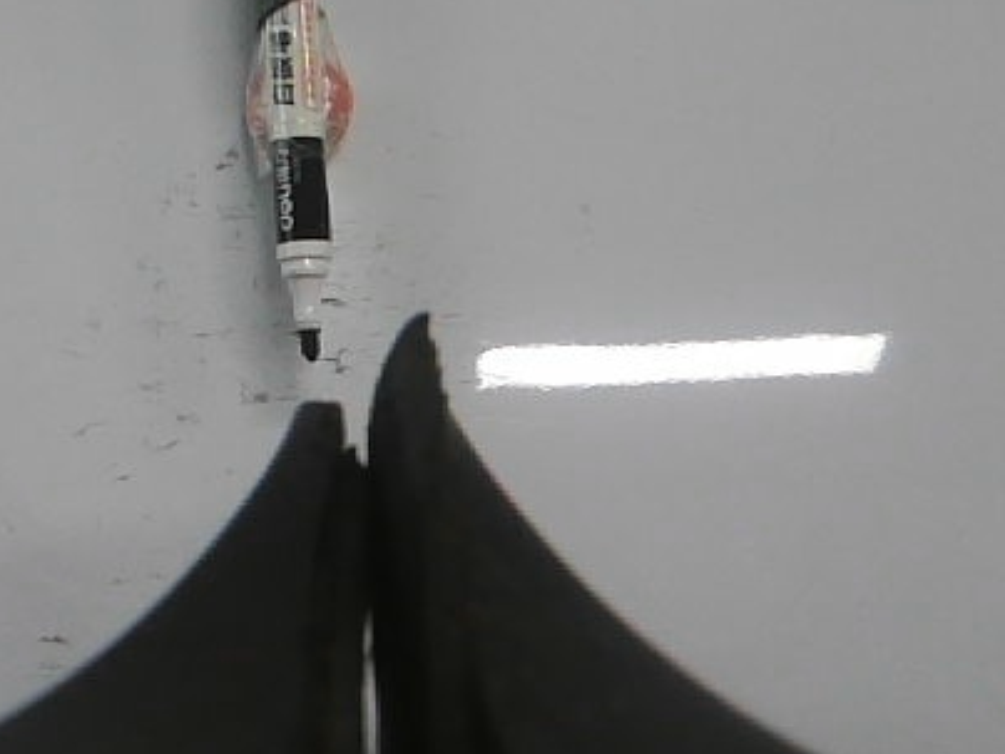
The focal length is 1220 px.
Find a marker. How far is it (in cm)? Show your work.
Location: (302, 100)
Opposite edges: (247, 107), (349, 107)
Apparent span = 349 − 247 = 102 px
Physical span ≈ 2.8 cm
Depth = focal length × physical span ÷ apparent span = 1220 × 2.8 ÷ 102 = 33.5 cm
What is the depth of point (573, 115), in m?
0.35
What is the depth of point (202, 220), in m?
0.34
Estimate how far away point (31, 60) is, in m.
0.35
